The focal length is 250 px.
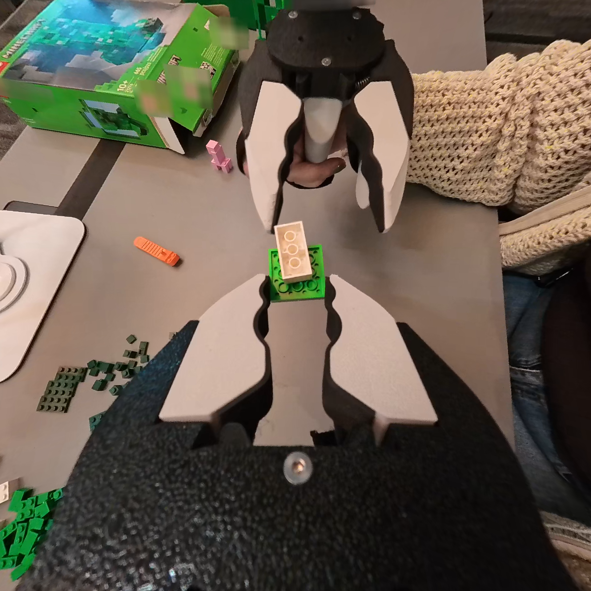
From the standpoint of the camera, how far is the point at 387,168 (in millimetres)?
139

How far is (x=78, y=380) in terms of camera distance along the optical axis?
27.7cm

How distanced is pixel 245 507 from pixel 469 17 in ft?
2.56

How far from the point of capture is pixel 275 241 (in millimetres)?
330

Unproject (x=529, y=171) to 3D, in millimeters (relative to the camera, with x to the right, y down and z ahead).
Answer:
(263, -139, 278)

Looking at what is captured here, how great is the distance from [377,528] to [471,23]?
0.76 m

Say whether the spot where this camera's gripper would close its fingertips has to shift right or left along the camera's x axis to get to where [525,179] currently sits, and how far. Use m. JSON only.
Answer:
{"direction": "right", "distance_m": 0.265}

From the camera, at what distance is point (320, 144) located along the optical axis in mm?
185

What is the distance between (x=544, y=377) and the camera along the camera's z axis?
279mm

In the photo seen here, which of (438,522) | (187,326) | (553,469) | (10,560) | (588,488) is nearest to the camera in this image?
(438,522)

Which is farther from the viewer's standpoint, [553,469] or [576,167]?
[553,469]

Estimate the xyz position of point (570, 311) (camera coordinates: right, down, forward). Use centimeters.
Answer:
(29.9, 1.7, 26.9)

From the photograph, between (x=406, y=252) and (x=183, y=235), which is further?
(x=183, y=235)

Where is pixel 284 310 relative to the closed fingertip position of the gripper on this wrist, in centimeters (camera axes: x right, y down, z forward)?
(-1.3, 2.7, 15.4)

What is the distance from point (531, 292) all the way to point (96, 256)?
60.7 centimetres

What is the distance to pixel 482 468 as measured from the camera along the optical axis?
53 millimetres

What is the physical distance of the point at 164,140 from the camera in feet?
1.23

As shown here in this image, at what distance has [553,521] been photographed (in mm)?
257

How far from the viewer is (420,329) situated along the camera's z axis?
28.2 centimetres

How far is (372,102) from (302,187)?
0.12 m

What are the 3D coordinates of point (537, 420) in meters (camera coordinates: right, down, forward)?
(0.284, 0.147, 0.291)

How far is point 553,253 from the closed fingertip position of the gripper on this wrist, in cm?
32.3

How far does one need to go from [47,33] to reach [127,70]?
18.2cm

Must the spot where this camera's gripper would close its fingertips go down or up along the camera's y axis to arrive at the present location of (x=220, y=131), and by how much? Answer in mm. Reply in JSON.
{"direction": "up", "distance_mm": 256}

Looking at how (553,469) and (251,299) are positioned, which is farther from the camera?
(553,469)

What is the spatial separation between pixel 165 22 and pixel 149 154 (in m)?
0.20

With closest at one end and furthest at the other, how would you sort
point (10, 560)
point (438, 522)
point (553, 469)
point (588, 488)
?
1. point (438, 522)
2. point (10, 560)
3. point (588, 488)
4. point (553, 469)
